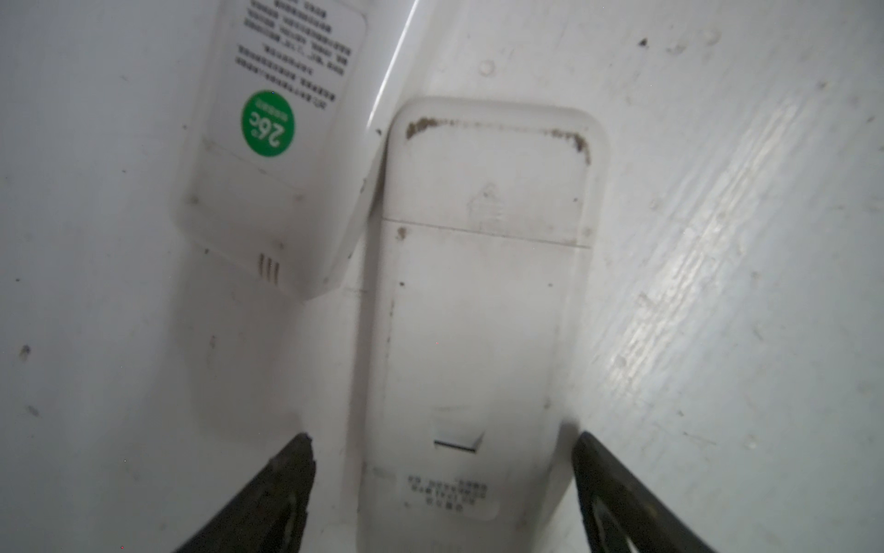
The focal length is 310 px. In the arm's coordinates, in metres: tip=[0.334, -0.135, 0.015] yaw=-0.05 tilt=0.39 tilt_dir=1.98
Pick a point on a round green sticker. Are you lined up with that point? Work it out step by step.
Round green sticker: pixel (268, 118)
Spot straight below the gripper: (437, 449)
Error right in the picture ≈ -0.041 m
Error up in the picture ≈ 0.088 m
Picture right, in the arm's axes = (cos(yaw), sin(yaw)) = (cos(-0.05), sin(-0.05)) = (0.999, -0.050)
Picture up, in the arm's axes = (-sin(yaw), cos(yaw)) = (0.050, 0.999)
Move = error right * picture right + error up * picture up = -0.041 * (0.999, -0.050) + 0.088 * (0.050, 0.999) = (-0.037, 0.090) m
Target = tip + move = (0.334, -0.135) + (-0.037, 0.090) = (0.297, -0.045) m
Length of the move = sqrt((-0.037)^2 + 0.090^2) = 0.097 m
Lined up (within 0.02 m)? 0.097 >= 0.02, so no
